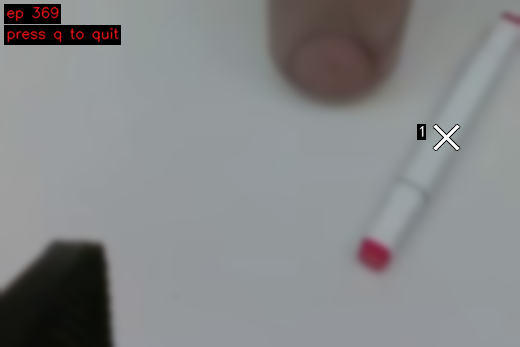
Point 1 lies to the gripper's right.
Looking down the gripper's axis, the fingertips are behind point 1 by 0.29 m.
